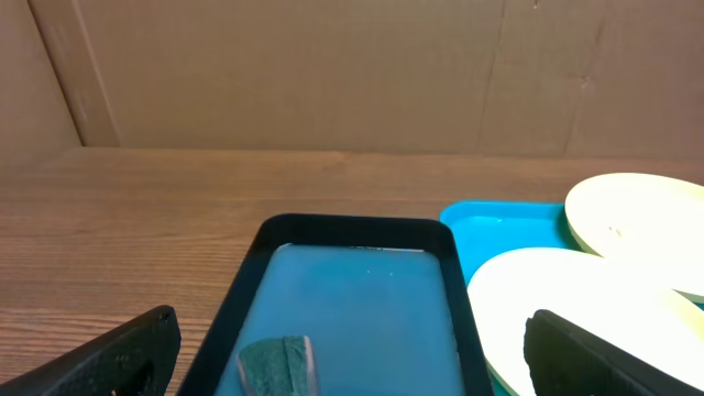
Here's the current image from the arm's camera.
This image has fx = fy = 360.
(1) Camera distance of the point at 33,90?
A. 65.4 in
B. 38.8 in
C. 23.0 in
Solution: C
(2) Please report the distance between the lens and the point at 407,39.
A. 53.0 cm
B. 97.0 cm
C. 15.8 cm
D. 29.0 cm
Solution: A
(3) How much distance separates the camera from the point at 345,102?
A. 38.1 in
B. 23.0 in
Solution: B
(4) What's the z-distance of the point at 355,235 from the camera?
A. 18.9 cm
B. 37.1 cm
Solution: B
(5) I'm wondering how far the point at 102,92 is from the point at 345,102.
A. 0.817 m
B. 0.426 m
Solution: B
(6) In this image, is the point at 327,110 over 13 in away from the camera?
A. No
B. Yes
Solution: B
